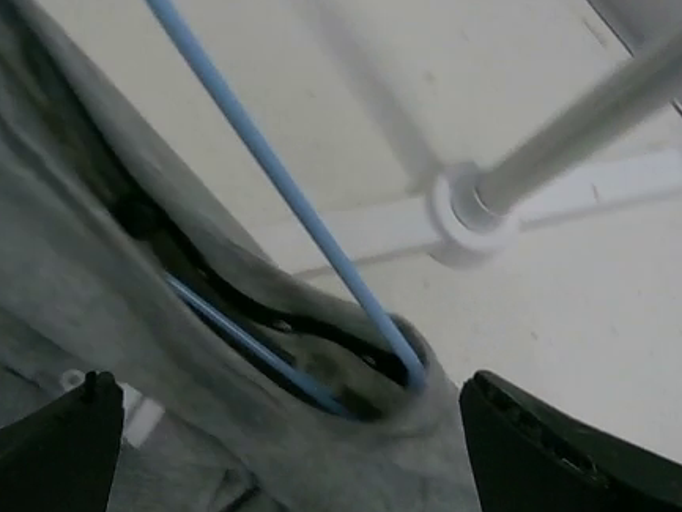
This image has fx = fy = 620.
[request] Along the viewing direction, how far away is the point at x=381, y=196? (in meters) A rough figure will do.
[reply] Roughly 0.36 m.
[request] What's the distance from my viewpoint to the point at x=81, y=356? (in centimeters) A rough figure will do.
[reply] It's 23 cm away.
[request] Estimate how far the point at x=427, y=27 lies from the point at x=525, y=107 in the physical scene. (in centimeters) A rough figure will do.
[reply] Best guess: 8 cm.
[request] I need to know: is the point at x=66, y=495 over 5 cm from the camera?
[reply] Yes.
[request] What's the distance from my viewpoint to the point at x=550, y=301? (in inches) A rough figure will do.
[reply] 15 in or so.
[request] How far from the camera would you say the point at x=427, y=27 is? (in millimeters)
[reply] About 416 mm.
